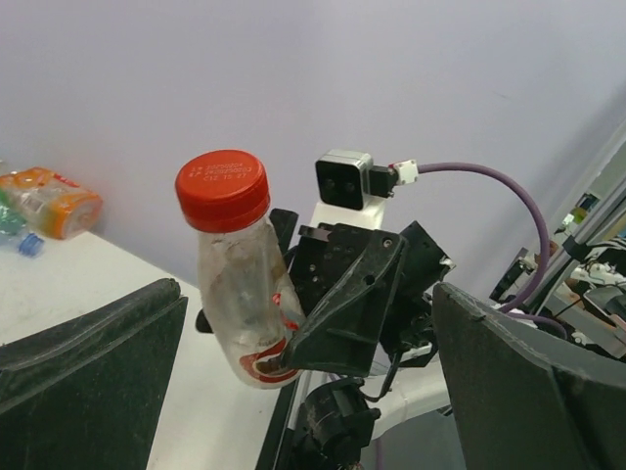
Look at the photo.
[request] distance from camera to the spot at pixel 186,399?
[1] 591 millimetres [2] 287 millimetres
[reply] 1
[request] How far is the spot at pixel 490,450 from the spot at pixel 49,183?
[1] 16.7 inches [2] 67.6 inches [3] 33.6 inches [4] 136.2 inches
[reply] 3
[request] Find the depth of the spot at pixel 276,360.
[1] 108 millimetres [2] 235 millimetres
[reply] 2
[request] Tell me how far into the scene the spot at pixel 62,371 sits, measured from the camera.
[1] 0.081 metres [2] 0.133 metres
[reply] 1
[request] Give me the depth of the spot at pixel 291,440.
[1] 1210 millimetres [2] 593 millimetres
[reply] 2
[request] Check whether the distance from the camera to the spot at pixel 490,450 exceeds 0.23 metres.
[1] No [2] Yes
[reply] 1
